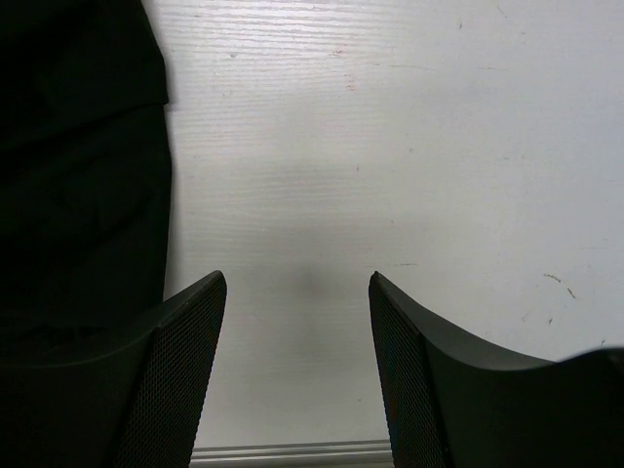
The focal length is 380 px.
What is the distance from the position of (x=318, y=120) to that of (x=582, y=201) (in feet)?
0.646

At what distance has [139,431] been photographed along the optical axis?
0.078 m

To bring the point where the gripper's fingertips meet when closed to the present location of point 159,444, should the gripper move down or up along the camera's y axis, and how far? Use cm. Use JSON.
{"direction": "down", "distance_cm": 3.1}

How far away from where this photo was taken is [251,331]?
0.934 feet

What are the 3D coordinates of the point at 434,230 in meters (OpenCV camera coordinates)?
(0.086, -0.007, 0.270)

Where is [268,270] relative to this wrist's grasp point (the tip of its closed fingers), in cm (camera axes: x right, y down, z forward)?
(-2.5, 0.5, 12.3)

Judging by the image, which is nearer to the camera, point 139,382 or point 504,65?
point 139,382

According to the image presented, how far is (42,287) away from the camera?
0.835 feet

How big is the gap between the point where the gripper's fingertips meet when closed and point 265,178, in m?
0.122

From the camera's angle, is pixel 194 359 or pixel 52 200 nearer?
pixel 194 359

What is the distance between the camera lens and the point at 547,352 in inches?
11.93

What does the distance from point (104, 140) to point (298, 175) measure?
4.84 inches

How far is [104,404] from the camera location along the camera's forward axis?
0.065 m

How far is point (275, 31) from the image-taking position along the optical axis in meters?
0.231

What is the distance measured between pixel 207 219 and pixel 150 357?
18.5cm

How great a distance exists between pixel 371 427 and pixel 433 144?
0.753 feet

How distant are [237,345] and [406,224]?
15.3cm

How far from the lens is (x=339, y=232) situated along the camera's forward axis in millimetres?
267

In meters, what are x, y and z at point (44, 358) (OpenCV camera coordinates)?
(-0.050, 0.022, 0.070)

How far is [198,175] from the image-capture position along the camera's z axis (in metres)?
0.252

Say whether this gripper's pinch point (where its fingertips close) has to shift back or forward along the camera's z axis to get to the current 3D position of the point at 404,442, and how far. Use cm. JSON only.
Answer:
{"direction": "back", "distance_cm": 5.5}

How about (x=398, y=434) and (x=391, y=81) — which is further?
(x=391, y=81)

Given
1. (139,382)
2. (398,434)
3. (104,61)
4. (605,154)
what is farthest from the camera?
(605,154)

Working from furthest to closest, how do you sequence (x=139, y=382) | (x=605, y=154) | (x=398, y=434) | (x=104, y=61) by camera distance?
(x=605, y=154) > (x=104, y=61) > (x=398, y=434) > (x=139, y=382)

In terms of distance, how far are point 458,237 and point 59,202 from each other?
270 mm

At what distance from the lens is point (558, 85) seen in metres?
0.247

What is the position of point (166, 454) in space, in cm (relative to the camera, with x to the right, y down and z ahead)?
(-3.6, 5.2, 9.2)
